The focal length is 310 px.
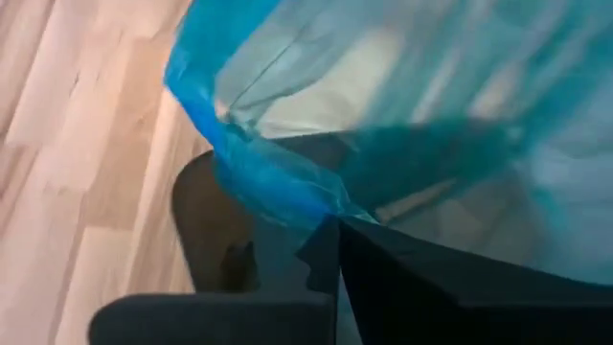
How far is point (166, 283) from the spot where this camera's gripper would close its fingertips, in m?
0.28

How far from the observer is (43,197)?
30.4 cm

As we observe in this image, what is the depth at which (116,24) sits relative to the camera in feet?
1.22

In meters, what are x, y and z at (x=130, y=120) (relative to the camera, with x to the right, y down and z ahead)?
(-0.200, -0.061, 0.347)

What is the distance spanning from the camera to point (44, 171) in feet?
1.02

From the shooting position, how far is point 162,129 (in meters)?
0.35

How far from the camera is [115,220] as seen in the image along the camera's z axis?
1.042ft

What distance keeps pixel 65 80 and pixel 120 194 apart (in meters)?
0.14

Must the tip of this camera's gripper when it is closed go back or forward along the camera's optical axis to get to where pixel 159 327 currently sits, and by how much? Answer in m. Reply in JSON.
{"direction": "back", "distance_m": 0.073}

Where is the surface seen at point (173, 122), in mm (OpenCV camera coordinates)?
(-156, -61, 361)

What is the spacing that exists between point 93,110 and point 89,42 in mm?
86

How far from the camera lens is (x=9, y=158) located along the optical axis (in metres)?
0.30

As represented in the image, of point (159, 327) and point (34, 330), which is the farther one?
point (34, 330)

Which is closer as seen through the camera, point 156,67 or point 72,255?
point 72,255

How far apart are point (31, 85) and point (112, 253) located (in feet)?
0.66

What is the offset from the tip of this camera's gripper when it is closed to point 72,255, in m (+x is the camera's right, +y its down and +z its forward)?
(-0.240, 0.061, 0.190)

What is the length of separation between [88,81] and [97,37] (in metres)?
0.06

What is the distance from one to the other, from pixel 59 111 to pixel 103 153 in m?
0.07

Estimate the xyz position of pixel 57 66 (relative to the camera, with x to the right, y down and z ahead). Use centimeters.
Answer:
(-27.7, -11.9, 34.0)

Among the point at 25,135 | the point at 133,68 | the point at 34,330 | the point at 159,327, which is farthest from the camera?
the point at 133,68

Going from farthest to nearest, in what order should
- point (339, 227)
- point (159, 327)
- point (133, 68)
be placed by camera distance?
point (133, 68) > point (339, 227) > point (159, 327)

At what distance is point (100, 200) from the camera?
0.32 m

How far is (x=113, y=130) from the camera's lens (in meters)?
0.34

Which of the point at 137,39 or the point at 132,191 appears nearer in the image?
the point at 132,191

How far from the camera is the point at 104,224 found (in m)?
0.31

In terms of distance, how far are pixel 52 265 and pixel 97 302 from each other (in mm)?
55

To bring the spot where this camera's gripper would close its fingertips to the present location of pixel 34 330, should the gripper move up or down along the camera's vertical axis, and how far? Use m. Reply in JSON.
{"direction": "down", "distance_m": 0.122}
